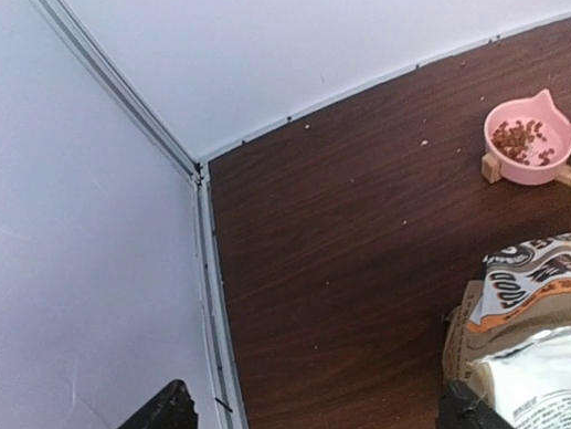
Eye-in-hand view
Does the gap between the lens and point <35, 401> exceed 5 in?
yes
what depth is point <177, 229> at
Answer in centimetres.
61.1 cm
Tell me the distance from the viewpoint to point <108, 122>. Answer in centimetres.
52.7 cm
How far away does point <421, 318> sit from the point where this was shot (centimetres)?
40.4 cm
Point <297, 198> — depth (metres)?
0.573 m
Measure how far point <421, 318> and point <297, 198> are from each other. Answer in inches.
10.4 in
